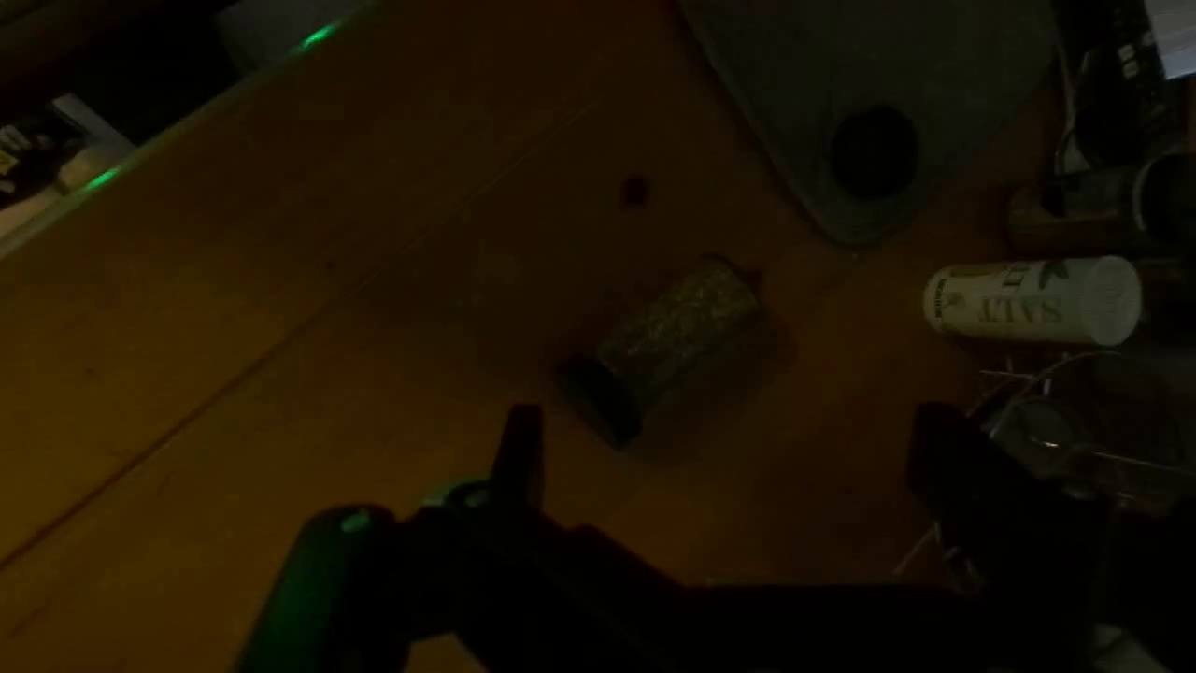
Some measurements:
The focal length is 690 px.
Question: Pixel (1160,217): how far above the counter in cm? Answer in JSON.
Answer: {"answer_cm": 7.2}

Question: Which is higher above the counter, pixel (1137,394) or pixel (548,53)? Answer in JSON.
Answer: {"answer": "pixel (1137,394)"}

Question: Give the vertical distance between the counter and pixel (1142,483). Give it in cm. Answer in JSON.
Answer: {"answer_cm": 4.8}

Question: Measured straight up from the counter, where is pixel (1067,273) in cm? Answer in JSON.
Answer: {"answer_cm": 7.4}

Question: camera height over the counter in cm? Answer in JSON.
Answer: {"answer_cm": 30.0}

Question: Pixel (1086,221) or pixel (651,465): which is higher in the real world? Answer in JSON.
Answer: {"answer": "pixel (1086,221)"}

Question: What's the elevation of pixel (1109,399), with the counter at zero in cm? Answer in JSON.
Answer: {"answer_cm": 1.9}

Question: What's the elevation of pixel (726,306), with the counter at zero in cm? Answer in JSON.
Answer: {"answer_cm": 4.4}

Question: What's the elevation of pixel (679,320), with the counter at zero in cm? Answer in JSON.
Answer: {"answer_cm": 4.1}

